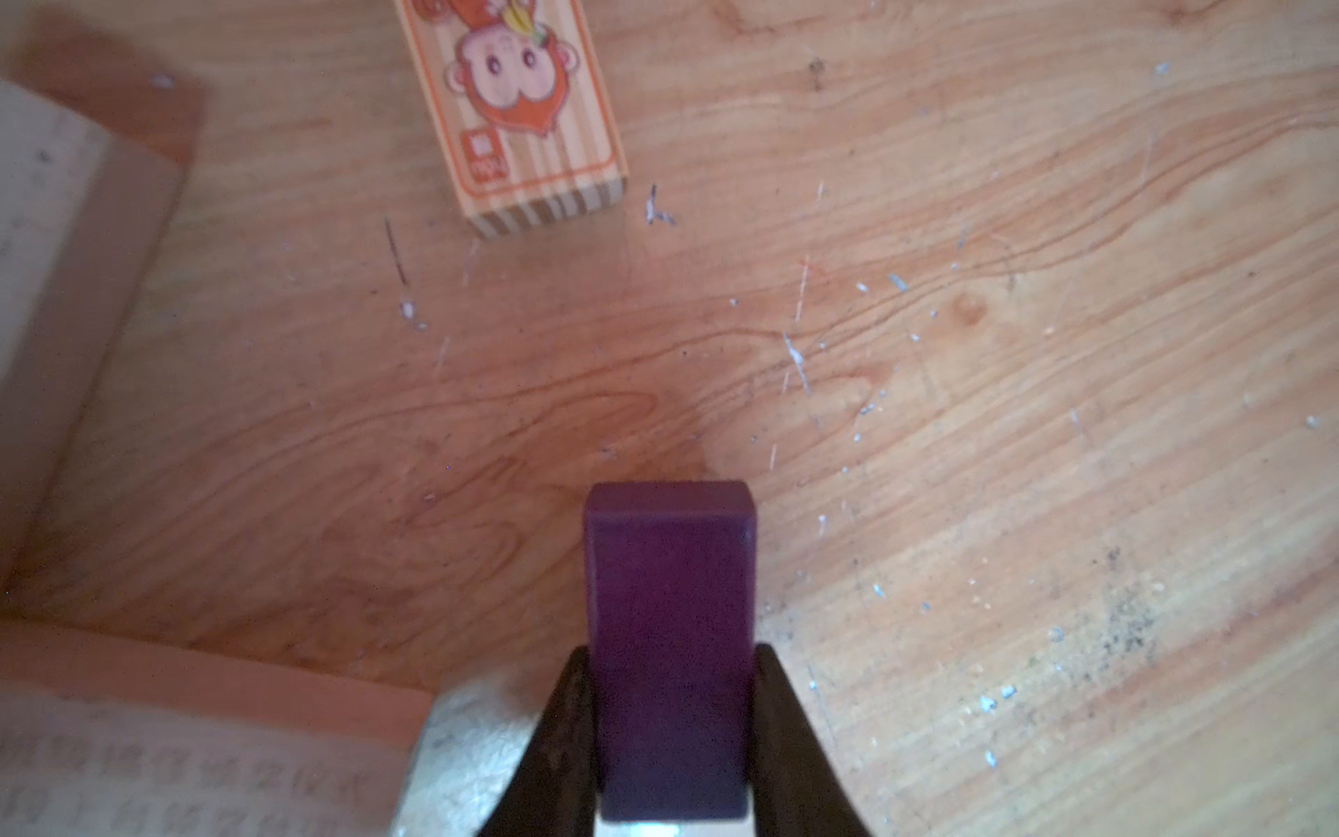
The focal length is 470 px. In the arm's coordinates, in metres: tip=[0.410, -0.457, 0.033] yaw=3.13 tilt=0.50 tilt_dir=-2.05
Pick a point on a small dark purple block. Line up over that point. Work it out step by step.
Small dark purple block: at (669, 614)
Spot straight below the gripper: (678, 669)
Error right in the image ≈ -0.005 m
Error up in the image ≈ 0.017 m
Image right, in the arm's axes = (cos(yaw), sin(yaw)) = (cos(3.13), sin(3.13)) = (-1.000, 0.012)
Image up, in the arm's axes = (-sin(yaw), cos(yaw)) = (-0.012, -1.000)
Move = error right * image right + error up * image up = -0.005 * (-1.000, 0.012) + 0.017 * (-0.012, -1.000) = (0.005, -0.017) m
Goal = tip + move = (0.410, -0.457) + (0.005, -0.017) = (0.415, -0.474) m
Length of the move = sqrt(0.005^2 + (-0.017)^2) = 0.018 m
Lined up before moving (within 0.02 m)? 0.018 < 0.02, so yes
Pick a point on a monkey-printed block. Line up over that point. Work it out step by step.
Monkey-printed block: at (521, 110)
Spot straight below the gripper: (678, 669)
Error right in the image ≈ -0.029 m
Error up in the image ≈ 0.099 m
Image right, in the arm's axes = (cos(yaw), sin(yaw)) = (cos(3.13), sin(3.13)) = (-1.000, 0.012)
Image up, in the arm's axes = (-sin(yaw), cos(yaw)) = (-0.012, -1.000)
Move = error right * image right + error up * image up = -0.029 * (-1.000, 0.012) + 0.099 * (-0.012, -1.000) = (0.028, -0.099) m
Goal = tip + move = (0.410, -0.457) + (0.028, -0.099) = (0.438, -0.556) m
Length of the move = sqrt(0.028^2 + (-0.099)^2) = 0.103 m
Lined up before moving (within 0.02 m)? 0.103 >= 0.02, so no
